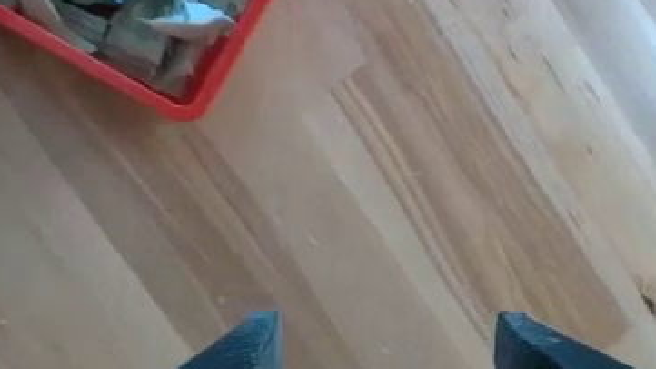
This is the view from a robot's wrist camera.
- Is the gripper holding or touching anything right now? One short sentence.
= No, the gripper is open and there's nothing between its fingers.
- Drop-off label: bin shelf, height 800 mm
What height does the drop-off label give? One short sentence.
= The label gives a height of 800 mm.
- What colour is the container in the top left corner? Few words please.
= Bright red
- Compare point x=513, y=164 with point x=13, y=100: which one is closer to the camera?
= point x=13, y=100
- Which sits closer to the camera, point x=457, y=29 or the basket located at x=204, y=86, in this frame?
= basket located at x=204, y=86
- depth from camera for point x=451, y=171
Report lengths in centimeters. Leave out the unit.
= 26.0
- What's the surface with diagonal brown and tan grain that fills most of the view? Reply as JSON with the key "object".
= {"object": "wooden surface"}
